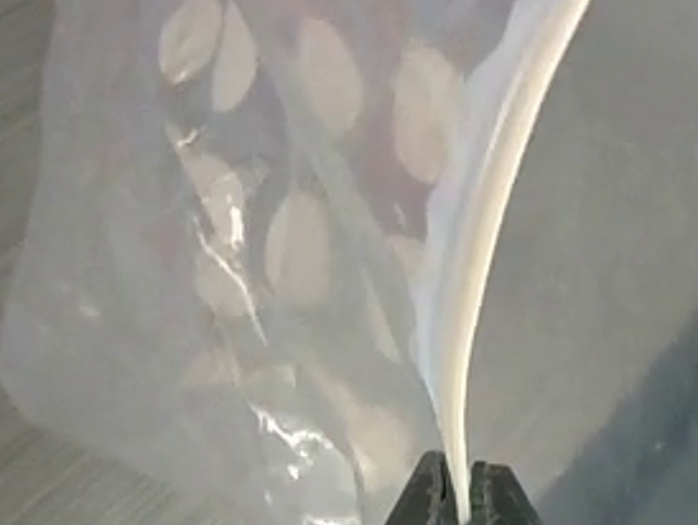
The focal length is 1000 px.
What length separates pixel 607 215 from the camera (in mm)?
539

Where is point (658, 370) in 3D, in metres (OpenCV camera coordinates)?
(0.166, 0.058, 0.519)

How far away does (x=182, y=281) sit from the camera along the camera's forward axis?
0.42m

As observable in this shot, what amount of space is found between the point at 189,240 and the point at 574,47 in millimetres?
270

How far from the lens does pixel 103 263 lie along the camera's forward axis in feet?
1.36

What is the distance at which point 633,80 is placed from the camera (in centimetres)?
58.2

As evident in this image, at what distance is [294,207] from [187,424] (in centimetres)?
9.5

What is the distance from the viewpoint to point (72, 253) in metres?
0.41

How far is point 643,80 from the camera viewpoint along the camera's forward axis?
1.922 ft

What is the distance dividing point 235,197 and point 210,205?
12 millimetres

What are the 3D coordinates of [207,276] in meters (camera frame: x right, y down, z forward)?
(-0.056, 0.006, 0.416)

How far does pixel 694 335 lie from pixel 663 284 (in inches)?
1.32

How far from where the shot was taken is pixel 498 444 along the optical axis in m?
0.46

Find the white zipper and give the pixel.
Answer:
(510, 166)

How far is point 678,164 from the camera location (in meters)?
0.58
